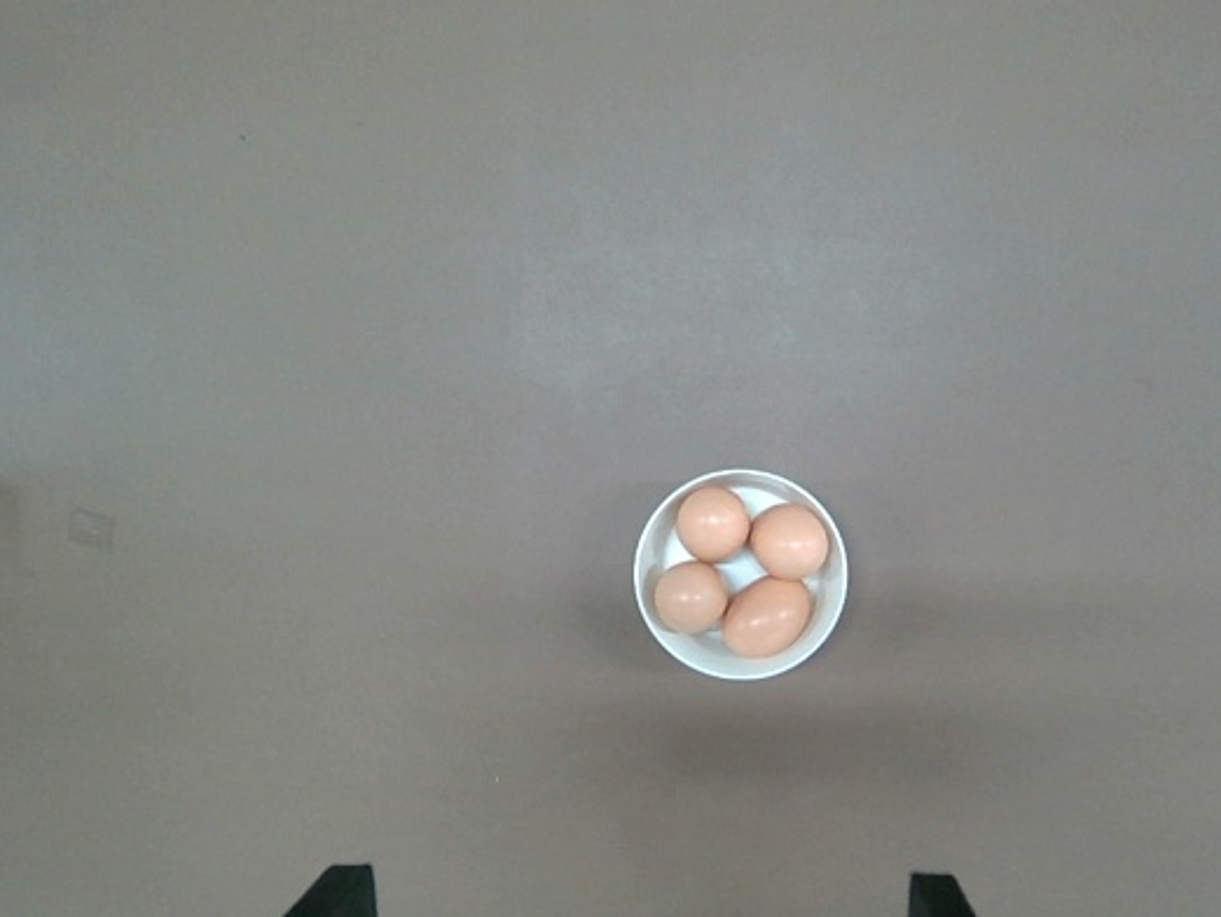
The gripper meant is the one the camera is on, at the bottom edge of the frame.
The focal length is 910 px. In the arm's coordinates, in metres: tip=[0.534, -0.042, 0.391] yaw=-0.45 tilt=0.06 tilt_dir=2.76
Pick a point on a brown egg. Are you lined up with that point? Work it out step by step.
Brown egg: at (768, 614)
Spot straight below the gripper: (723, 592)
Offset right in the picture: about 0.024 m
Offset up in the picture: about -0.012 m
Picture right, in the arm's axes = (cos(yaw), sin(yaw)) = (cos(-0.45), sin(-0.45)) = (0.900, -0.435)
Picture up, in the arm's axes = (-sin(yaw), cos(yaw)) = (0.435, 0.900)
Move = offset right * picture right + offset up * picture up = 0.024 * (0.900, -0.435) + (-0.012) * (0.435, 0.900) = (0.016, -0.021) m
Goal = tip + move = (0.534, -0.042) + (0.016, -0.021) = (0.550, -0.063) m
Length of the move = sqrt(0.016^2 + (-0.021)^2) = 0.026 m
Lined up (within 0.02 m)? 0.026 >= 0.02, so no
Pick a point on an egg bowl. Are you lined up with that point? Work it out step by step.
Egg bowl: at (759, 487)
Spot straight below the gripper: (723, 592)
Offset right in the picture: about 0.020 m
Offset up in the picture: about 0.057 m
Picture right, in the arm's axes = (cos(yaw), sin(yaw)) = (cos(-0.45), sin(-0.45)) = (0.900, -0.435)
Picture up, in the arm's axes = (-sin(yaw), cos(yaw)) = (0.435, 0.900)
Move = offset right * picture right + offset up * picture up = 0.020 * (0.900, -0.435) + 0.057 * (0.435, 0.900) = (0.043, 0.043) m
Goal = tip + move = (0.534, -0.042) + (0.043, 0.043) = (0.577, 0.001) m
Length of the move = sqrt(0.043^2 + 0.043^2) = 0.061 m
Lined up (within 0.02 m)? 0.061 >= 0.02, so no
